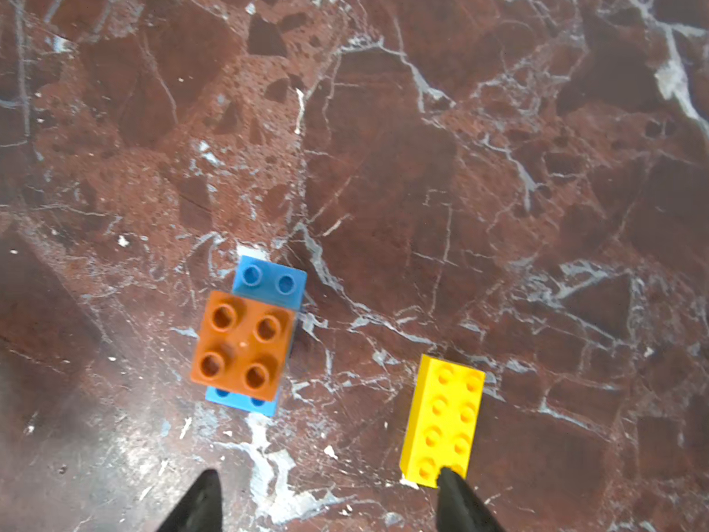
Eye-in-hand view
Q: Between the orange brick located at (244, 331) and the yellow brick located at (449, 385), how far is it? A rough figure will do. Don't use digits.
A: Five inches.
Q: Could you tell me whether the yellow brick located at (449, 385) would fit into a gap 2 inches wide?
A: Yes.
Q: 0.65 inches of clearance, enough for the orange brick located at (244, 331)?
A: No.
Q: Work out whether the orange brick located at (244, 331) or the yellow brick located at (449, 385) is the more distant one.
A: The yellow brick.
